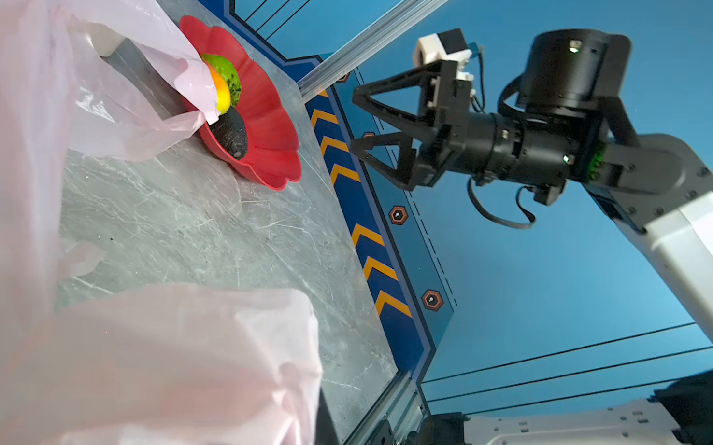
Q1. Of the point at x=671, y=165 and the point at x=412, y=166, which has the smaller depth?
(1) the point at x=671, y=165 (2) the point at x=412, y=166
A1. 1

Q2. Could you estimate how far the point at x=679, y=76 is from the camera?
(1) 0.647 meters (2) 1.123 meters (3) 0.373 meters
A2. 1

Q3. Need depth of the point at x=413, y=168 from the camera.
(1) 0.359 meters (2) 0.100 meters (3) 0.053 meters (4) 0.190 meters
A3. 1

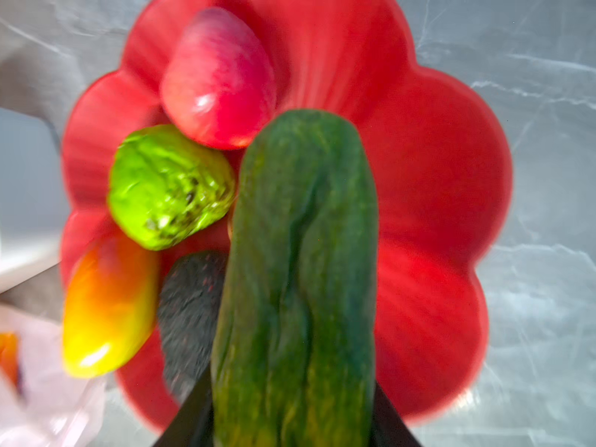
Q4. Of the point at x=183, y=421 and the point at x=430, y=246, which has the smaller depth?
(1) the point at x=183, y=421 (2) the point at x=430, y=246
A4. 1

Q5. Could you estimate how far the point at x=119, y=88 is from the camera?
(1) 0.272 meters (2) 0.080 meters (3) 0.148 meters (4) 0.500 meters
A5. 3

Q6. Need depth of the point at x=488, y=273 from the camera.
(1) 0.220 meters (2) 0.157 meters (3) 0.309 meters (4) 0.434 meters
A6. 2

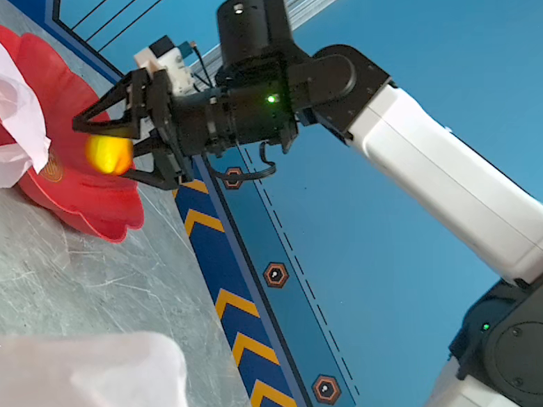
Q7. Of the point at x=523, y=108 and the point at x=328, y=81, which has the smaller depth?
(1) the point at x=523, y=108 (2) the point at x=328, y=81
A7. 2

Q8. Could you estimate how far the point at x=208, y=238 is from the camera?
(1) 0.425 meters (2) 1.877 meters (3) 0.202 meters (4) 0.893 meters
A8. 4

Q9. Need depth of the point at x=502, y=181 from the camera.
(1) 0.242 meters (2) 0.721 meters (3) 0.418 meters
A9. 3

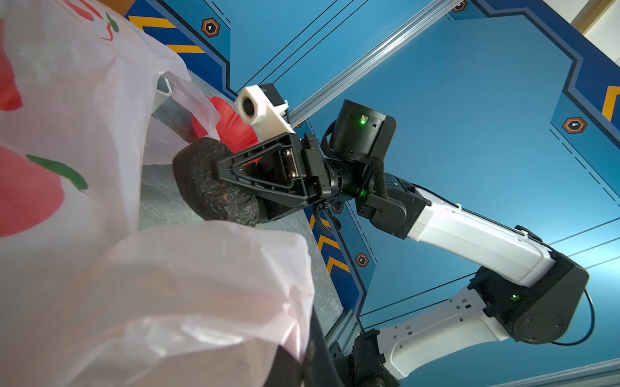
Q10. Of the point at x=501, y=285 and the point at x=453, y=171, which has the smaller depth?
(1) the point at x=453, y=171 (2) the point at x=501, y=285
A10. 2

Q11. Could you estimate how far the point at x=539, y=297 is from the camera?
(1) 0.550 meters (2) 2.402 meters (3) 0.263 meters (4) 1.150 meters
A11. 3

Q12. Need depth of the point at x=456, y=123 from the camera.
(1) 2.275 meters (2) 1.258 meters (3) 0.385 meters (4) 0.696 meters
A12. 4

